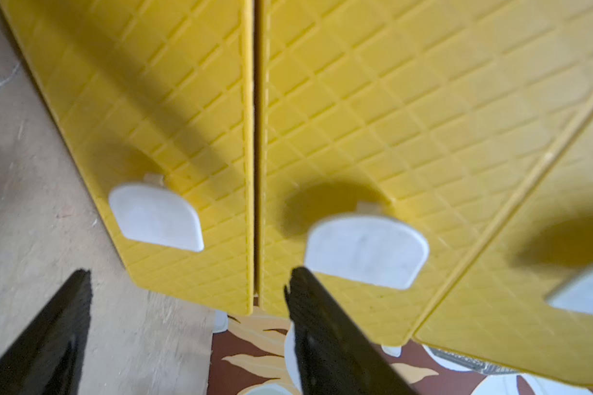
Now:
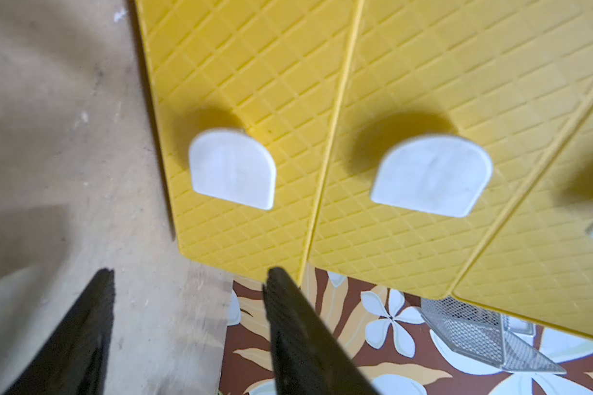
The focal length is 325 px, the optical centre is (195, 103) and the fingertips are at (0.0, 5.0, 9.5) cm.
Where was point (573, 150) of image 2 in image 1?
[524, 216]
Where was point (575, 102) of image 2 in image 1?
[518, 178]
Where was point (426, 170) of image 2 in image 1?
[357, 246]
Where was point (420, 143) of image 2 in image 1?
[345, 221]
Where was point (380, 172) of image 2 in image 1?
[309, 243]
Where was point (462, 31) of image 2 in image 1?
[380, 104]
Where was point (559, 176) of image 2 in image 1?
[512, 239]
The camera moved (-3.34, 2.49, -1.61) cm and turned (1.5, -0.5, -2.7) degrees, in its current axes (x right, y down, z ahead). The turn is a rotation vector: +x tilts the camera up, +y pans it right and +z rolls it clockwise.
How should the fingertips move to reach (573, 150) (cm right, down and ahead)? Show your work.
Match in image 1: (524, 216)
Lens distortion: small
With the camera's turn undone = (524, 216) rotated by (-1.5, 0.5, 2.7) degrees = (527, 242)
Shift in y = 242 - 150 = 92 px
Pixels from centre = 242 - 103 = 139 px
Depth = (focal length * move down - pixels from centre * move ahead) / shift = (325 * 2.49 - 139 * (-1.61)) / 92 = (809.25 - (-223.79)) / 92 = 1033.04 / 92 = 11.2 cm
Right of the camera = (x - centre x) * depth / focal length = (573 - 195) * 11.2 / 325 = 13.0 cm
Down from the camera = (y - centre y) * depth / focal length = (150 - 103) * 11.2 / 325 = 1.6 cm
From the fingertips = (right, down, depth) - fingertips = (13.0, 1.6, 11.2) - (0.0, 5.0, 9.5) = (13.0, -3.4, 1.7) cm
Is that point where the fingertips would close? no
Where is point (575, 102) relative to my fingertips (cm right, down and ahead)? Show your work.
Match in image 1: (518, 178)
Lens distortion: small
With the camera's turn undone = (518, 178) rotated by (-1.5, 0.5, 2.7) degrees = (522, 203)
Shift in y = 203 - 102 = 101 px
Pixels from centre = 203 - 103 = 100 px
Depth = (focal length * move down - pixels from centre * move ahead) / shift = (325 * 2.49 - 100 * (-1.61)) / 101 = (809.25 - (-161)) / 101 = 970.25 / 101 = 9.6 cm
Right of the camera = (x - centre x) * depth / focal length = (575 - 195) * 9.6 / 325 = 11.2 cm
Down from the camera = (y - centre y) * depth / focal length = (102 - 103) * 9.6 / 325 = 0.0 cm
From the fingertips = (right, down, depth) - fingertips = (11.2, 0.0, 9.6) - (0.0, 5.0, 9.5) = (11.2, -5.0, 0.1) cm
Is that point where the fingertips would close? no
